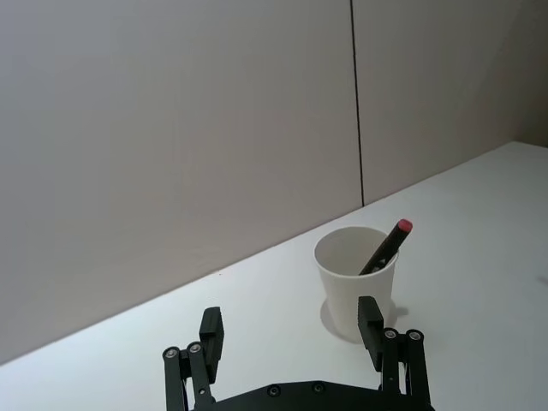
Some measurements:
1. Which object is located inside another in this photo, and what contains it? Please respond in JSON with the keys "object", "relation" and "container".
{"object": "black marker with a red end", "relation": "in", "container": "white cup"}
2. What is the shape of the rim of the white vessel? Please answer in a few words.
Round
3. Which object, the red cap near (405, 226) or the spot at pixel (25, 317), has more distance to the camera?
spot at pixel (25, 317)
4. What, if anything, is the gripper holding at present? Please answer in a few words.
Nothing; it is empty
